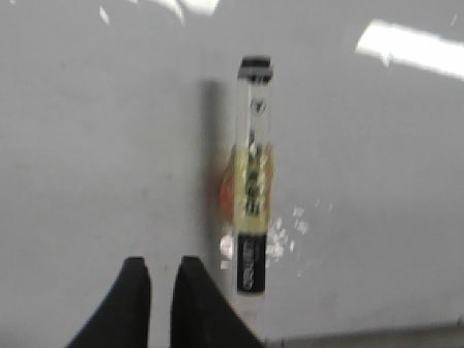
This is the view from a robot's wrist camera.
the marker located at (253, 191) less than 200 mm from the end effector fingertips
Reply YES or NO.
Answer:
YES
